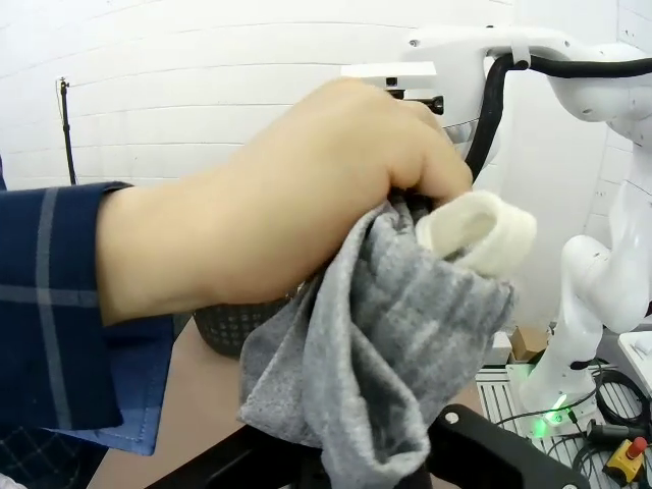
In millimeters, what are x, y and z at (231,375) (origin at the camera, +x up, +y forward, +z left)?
(-225, 612, 163)

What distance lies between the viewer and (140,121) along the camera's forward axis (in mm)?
1645

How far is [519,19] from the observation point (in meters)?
1.236

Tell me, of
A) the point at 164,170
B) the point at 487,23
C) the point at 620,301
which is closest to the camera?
the point at 620,301

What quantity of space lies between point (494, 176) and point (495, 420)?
1172 millimetres

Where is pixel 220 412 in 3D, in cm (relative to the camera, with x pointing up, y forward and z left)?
(-26.4, 53.7, 16.7)

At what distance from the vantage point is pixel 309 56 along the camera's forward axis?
1.471 meters

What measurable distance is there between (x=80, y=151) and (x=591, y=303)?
2328 millimetres

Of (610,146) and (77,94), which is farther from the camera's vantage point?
(77,94)

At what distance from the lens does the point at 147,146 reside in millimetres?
1698

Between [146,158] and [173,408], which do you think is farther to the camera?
[146,158]

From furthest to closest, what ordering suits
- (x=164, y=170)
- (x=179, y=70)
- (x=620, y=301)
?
(x=164, y=170)
(x=179, y=70)
(x=620, y=301)

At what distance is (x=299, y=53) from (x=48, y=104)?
152.7 centimetres

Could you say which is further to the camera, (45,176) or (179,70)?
(45,176)

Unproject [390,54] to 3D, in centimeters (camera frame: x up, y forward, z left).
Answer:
(84.0, 142.9, -29.0)

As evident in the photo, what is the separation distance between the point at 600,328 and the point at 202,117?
5.662 feet

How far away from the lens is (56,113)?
1.643 m

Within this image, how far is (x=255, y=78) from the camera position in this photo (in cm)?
152.8

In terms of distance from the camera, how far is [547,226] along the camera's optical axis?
158.6 cm

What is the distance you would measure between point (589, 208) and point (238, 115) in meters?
1.781

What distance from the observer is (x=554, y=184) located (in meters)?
1.494

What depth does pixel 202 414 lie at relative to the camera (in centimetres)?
52.9

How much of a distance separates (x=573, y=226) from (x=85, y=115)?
265.8cm
